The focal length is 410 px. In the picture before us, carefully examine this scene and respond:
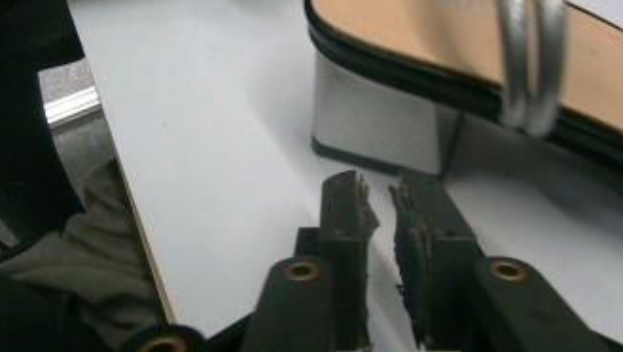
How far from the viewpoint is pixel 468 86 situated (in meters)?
0.10

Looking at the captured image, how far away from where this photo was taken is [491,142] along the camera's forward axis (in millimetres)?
143

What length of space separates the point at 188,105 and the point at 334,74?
75mm

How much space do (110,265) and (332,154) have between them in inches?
6.55

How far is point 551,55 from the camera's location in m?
0.09

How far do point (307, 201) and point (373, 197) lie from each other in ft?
0.07

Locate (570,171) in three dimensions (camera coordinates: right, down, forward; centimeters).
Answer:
(8.7, -0.2, 13.2)

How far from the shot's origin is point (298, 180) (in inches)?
5.64

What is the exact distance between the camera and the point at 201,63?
0.19 meters

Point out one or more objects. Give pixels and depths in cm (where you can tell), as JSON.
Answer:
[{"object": "tan insole", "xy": [605, 59], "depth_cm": 11.0}, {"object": "silver strap", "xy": [527, 40]}]

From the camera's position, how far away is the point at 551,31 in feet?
0.28

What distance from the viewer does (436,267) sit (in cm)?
6.9

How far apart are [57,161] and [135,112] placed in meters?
0.27

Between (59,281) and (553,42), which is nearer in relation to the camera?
(553,42)

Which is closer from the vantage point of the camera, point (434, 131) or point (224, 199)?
point (434, 131)

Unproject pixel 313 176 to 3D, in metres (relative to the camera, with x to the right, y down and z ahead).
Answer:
(0.001, 0.000, 0.143)

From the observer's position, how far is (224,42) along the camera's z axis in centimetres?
19.4

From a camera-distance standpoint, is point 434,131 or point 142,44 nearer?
point 434,131
